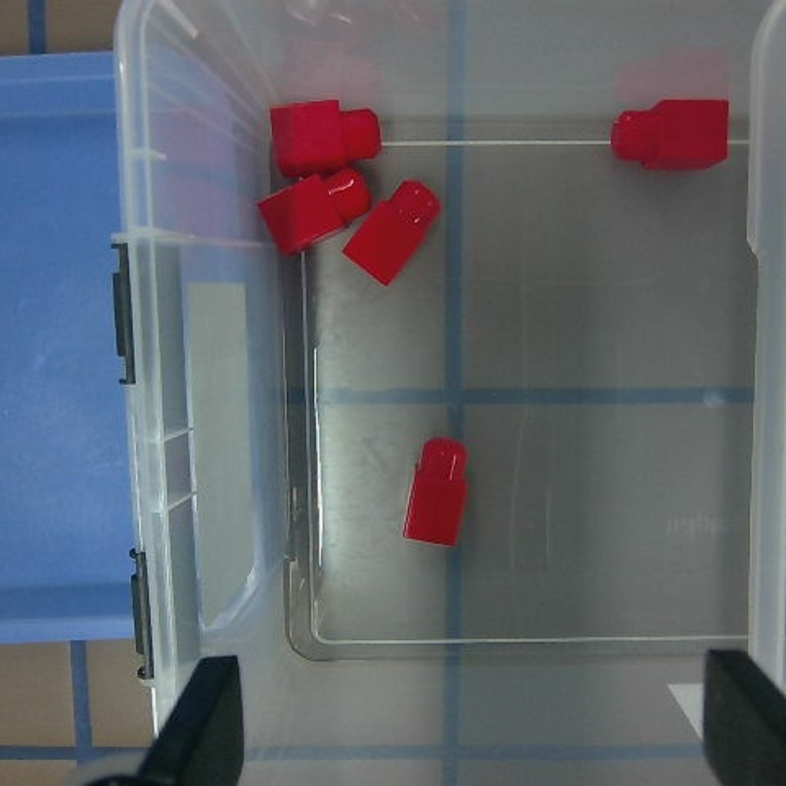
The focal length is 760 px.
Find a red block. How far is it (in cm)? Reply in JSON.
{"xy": [675, 135], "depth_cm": 40.8}
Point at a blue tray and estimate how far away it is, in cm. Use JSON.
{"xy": [5, 495], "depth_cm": 46.5}
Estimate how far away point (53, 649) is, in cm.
48.1
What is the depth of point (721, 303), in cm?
45.0
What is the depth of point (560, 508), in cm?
46.9
